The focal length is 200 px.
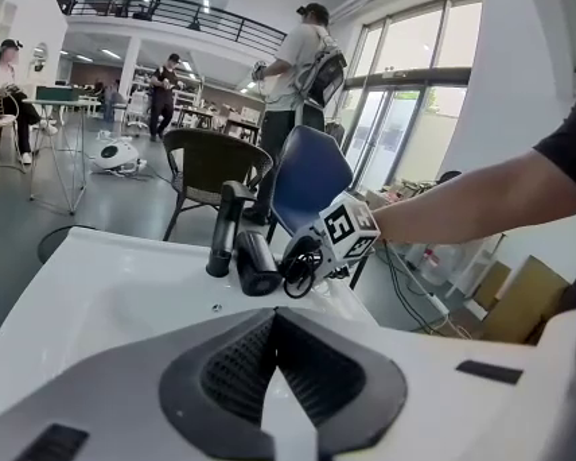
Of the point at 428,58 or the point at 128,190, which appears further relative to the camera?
the point at 428,58

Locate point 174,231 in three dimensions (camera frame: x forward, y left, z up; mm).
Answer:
(1229, 750, -19)

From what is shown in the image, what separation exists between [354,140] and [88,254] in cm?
478.6

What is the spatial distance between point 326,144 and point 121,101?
17.379ft

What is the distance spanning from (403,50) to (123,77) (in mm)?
6400

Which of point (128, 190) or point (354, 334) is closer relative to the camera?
point (354, 334)

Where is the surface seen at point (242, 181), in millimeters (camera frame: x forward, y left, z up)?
(849, 196, 213)

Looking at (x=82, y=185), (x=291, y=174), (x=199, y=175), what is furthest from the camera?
(x=82, y=185)

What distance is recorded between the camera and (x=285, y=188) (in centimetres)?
89.9

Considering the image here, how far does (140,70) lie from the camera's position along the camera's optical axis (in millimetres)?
3511

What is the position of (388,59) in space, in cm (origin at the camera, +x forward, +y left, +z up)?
(320.7, -223.1, 350.1)

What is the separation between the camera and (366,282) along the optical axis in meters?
1.468

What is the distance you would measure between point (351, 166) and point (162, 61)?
19.597ft

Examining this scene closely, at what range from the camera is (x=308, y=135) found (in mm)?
895

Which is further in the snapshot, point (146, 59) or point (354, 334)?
point (146, 59)

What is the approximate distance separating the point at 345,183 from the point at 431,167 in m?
2.506

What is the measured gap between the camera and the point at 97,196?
45.68 inches

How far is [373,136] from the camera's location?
3663mm

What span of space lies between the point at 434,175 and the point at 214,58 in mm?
5674

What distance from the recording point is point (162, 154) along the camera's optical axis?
2.524 meters

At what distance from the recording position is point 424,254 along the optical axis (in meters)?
1.885

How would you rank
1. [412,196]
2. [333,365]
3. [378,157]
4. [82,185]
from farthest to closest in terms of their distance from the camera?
[378,157] > [412,196] > [82,185] > [333,365]

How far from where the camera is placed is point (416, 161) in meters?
2.868
